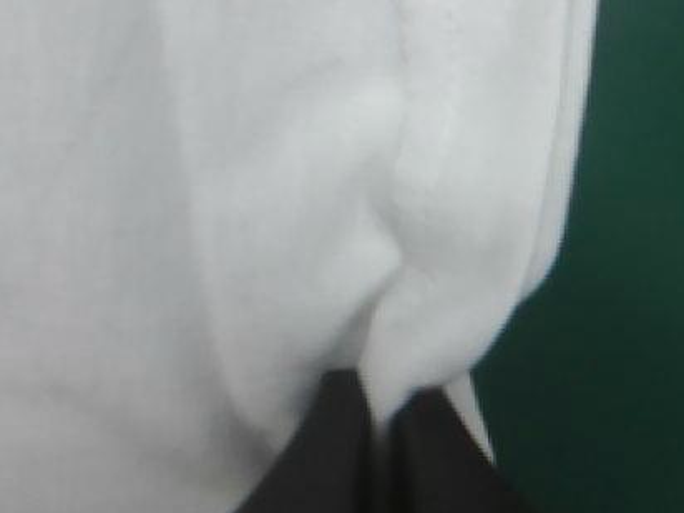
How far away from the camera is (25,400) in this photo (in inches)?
4.42

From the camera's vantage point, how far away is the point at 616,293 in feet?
0.36

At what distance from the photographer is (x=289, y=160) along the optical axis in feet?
0.35

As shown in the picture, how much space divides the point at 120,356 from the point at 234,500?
2.8 centimetres

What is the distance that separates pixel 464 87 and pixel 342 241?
0.03m

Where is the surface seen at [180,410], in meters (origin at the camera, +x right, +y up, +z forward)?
(-0.022, -0.021, 0.116)

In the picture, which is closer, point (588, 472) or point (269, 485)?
point (269, 485)

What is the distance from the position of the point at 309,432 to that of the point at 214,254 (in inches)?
1.09

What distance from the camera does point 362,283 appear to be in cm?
11.1

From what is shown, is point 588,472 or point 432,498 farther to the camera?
point 588,472

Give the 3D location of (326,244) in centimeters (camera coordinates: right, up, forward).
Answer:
(-0.2, 0.2, 10.9)

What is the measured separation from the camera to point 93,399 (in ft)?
0.37

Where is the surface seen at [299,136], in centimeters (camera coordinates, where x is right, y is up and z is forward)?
(-0.5, 1.5, 10.5)

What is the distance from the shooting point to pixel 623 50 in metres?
0.10

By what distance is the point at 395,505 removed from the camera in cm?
10.3

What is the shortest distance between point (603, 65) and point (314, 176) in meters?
0.04

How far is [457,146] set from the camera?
0.10 meters

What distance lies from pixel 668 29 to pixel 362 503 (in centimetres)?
6.6

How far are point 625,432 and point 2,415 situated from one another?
0.283 ft

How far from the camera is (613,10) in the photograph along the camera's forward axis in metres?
0.09
